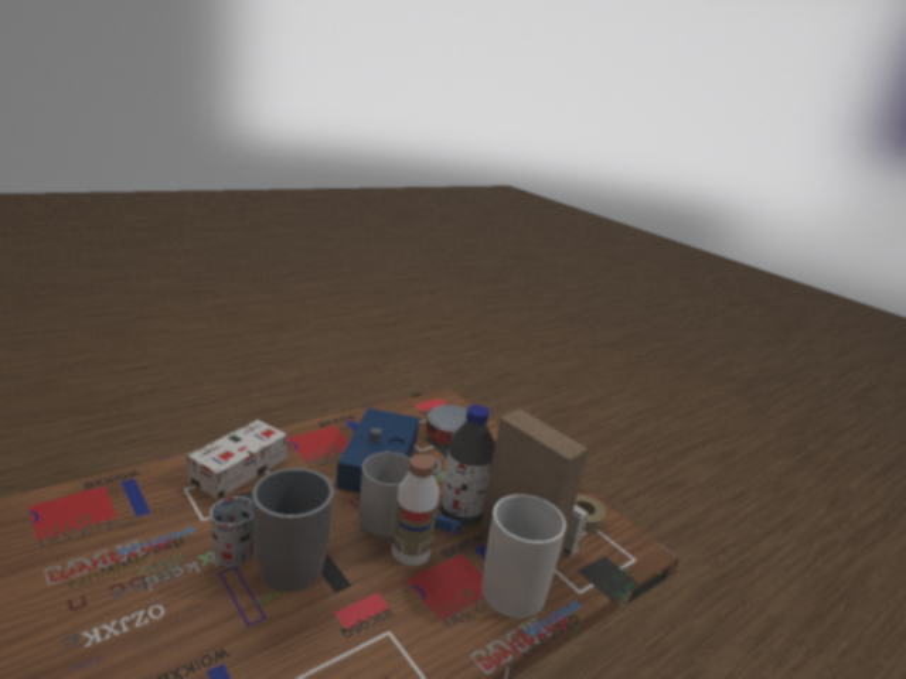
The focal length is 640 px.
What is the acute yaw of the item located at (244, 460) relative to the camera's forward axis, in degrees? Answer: 28
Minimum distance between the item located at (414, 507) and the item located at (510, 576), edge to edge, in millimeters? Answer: 73
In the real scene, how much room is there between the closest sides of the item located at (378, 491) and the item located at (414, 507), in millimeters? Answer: 10
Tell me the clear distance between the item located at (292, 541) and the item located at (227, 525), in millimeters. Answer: 6
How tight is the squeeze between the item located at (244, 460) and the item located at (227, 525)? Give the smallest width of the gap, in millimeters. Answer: 81
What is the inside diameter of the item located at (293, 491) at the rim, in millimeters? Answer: 81
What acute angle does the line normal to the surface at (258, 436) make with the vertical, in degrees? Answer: 0
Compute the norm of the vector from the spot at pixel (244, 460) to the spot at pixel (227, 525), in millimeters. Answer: 164
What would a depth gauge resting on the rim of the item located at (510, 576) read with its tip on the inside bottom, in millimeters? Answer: 113
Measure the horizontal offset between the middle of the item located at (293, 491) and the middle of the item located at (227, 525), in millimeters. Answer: 76
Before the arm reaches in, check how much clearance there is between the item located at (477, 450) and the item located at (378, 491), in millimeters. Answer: 45
